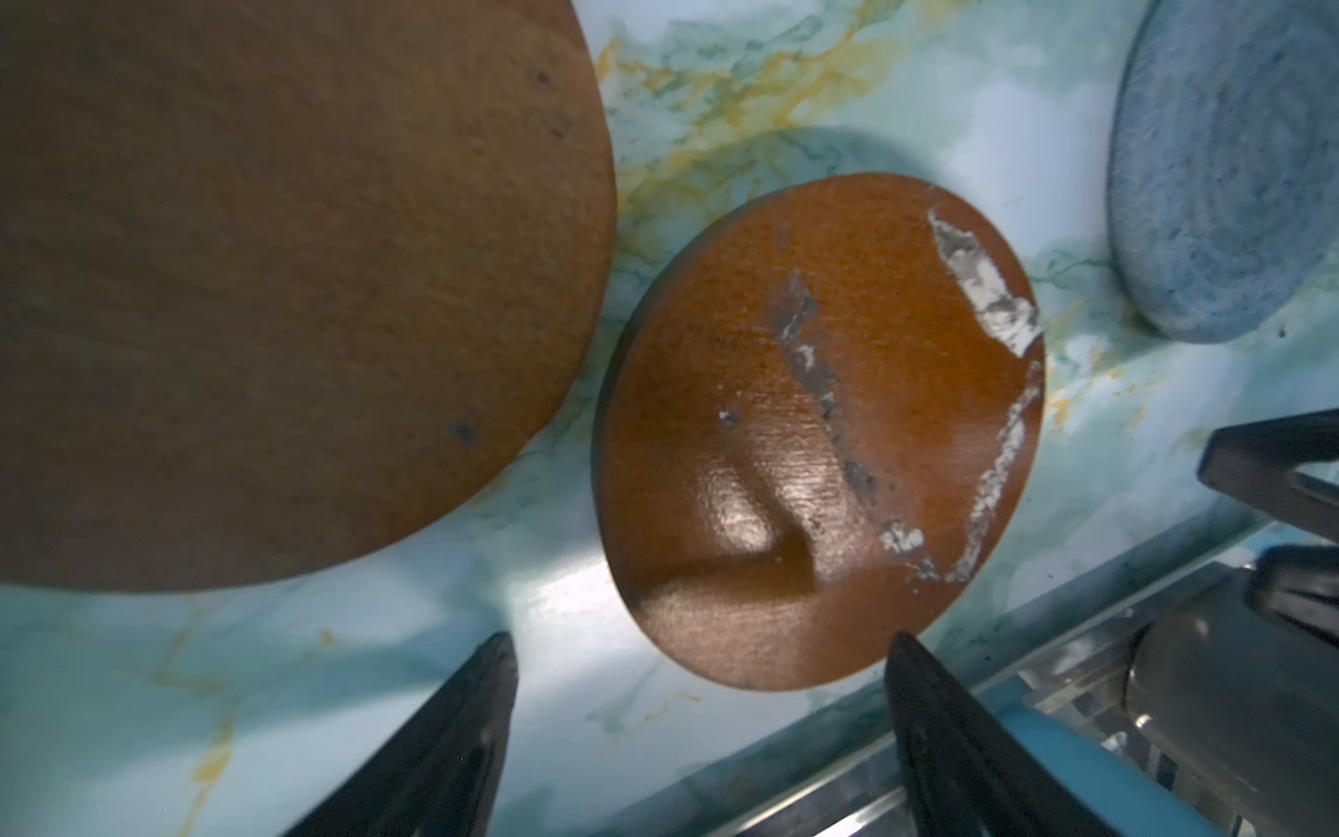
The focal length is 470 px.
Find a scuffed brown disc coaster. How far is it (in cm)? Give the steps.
Pixel: (820, 402)
Edge pixels: (694, 670), (936, 187)
Apparent span = √((936 − 694)² + (670 − 187)²) = 540 px
True span ≈ 10.5 cm
Depth = focal length × true span ÷ apparent span = 470 × 10.5 ÷ 540 = 9.1 cm
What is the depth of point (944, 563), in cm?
12.1
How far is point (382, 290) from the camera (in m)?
0.066
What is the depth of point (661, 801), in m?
0.124
